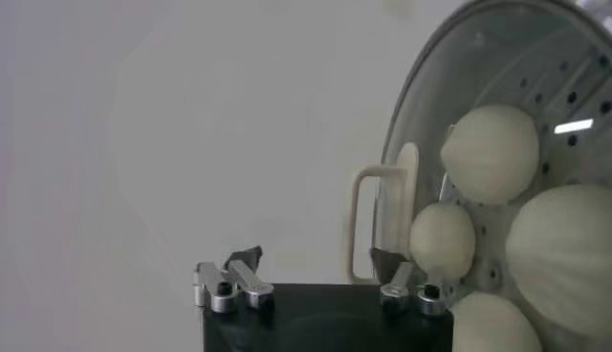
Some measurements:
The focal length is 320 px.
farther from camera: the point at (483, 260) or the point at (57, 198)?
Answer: the point at (57, 198)
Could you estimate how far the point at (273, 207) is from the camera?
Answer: 22.3 inches
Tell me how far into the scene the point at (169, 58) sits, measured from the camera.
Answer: 21.2 inches
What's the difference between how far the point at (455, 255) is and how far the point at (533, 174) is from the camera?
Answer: 1.5 inches
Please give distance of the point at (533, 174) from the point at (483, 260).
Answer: 3.4 inches
